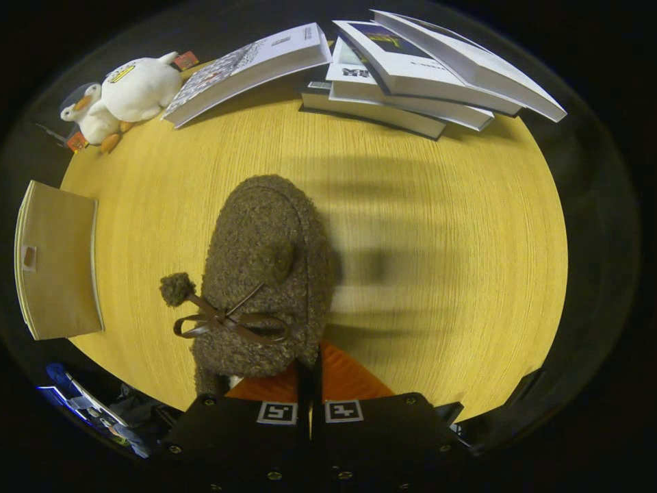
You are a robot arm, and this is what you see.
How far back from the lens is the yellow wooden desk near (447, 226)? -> 0.197 m
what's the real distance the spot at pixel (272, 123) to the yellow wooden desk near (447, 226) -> 0.231 m
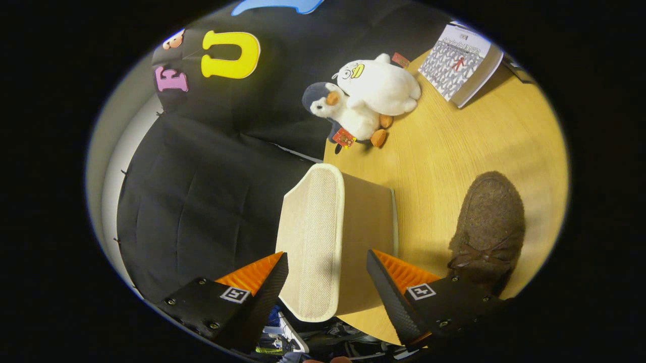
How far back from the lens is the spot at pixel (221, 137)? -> 0.849 m
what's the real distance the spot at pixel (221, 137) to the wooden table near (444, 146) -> 1.110 m
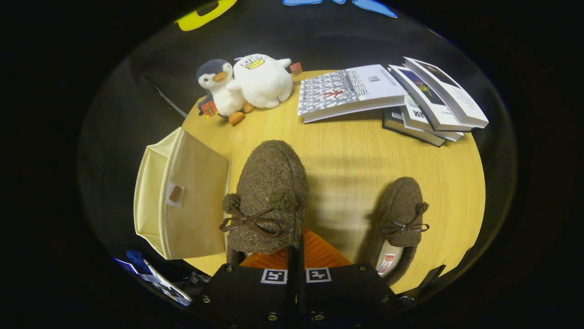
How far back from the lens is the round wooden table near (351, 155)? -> 0.287 m
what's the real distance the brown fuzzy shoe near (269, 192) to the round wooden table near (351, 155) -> 0.222 m
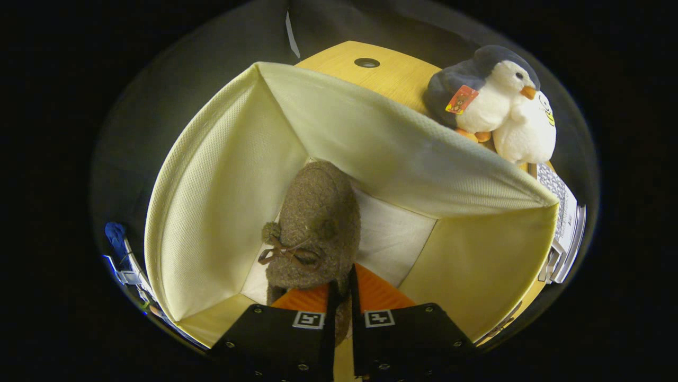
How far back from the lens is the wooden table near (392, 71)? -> 0.267 m
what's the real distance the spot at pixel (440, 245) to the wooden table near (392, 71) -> 0.385 m
